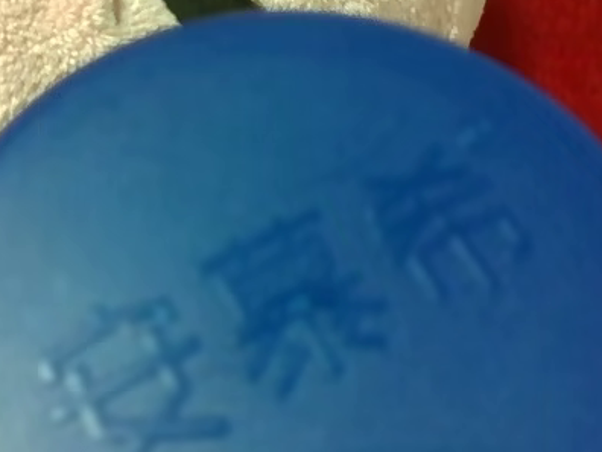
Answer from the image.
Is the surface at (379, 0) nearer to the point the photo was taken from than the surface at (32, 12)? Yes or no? No
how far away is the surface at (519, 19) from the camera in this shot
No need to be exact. About 300 millimetres
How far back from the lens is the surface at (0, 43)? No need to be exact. About 179 millimetres
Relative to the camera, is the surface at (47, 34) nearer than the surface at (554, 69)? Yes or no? Yes
